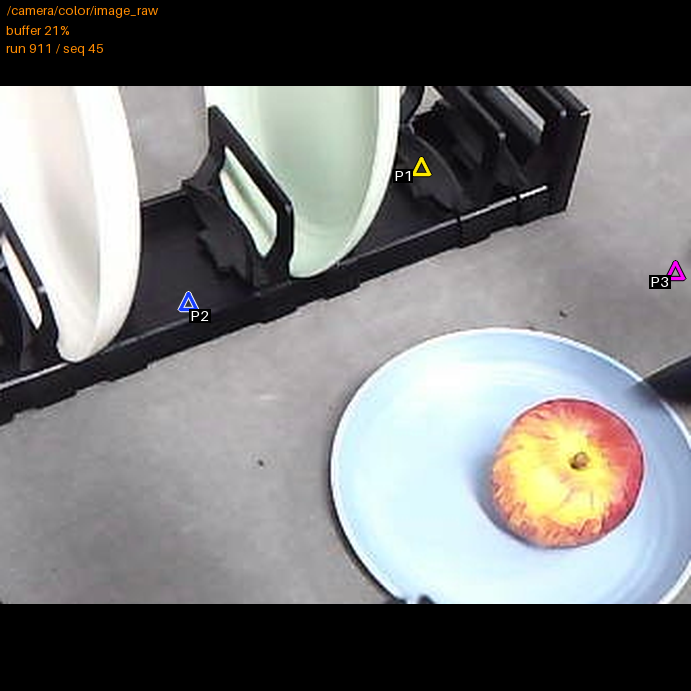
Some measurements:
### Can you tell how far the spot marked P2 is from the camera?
0.576 m

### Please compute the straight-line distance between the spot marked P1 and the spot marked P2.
0.181 m

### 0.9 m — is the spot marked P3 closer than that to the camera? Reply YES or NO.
YES

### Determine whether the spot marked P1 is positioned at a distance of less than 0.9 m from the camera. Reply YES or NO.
YES

